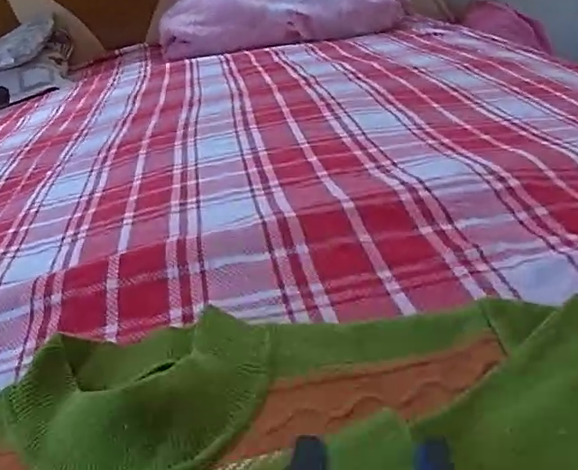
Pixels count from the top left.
Measured from the camera, the point at (76, 20) is 145.5 centimeters away.
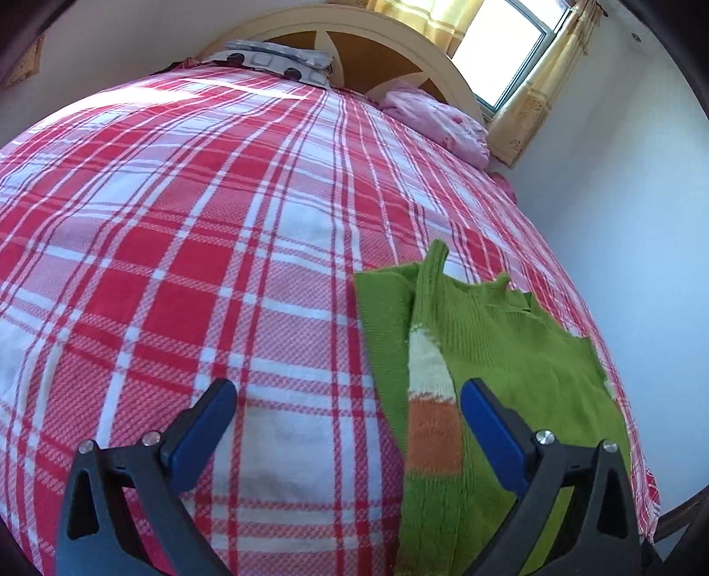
Measured from the camera, the point at (168, 449) is 5.7 centimeters away.
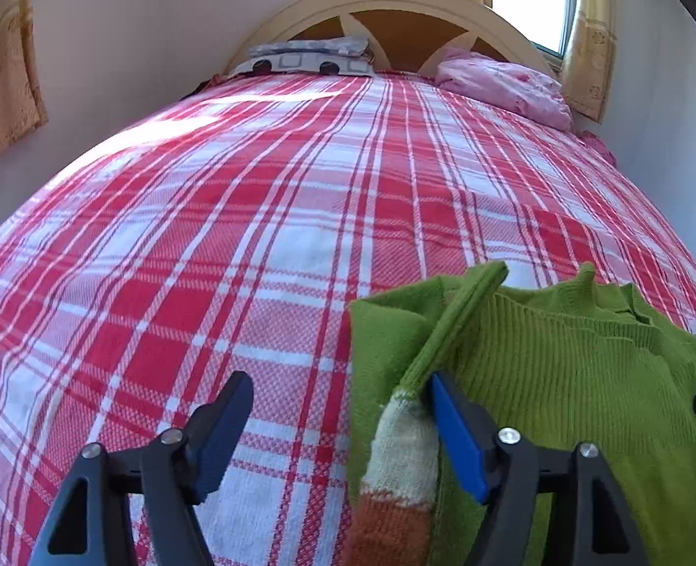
Measured from the camera, the point at (355, 481) is 9.9 centimeters away.
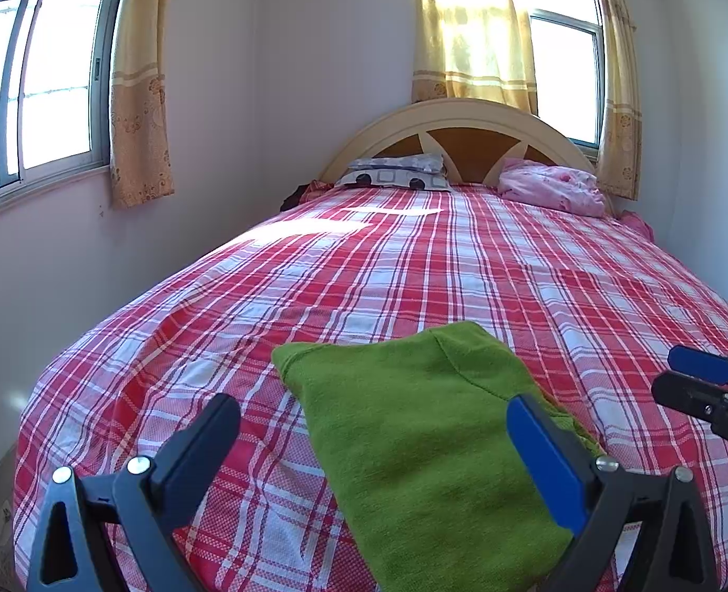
Measured from the camera, the point at (278, 79) is 177.6 centimeters away.
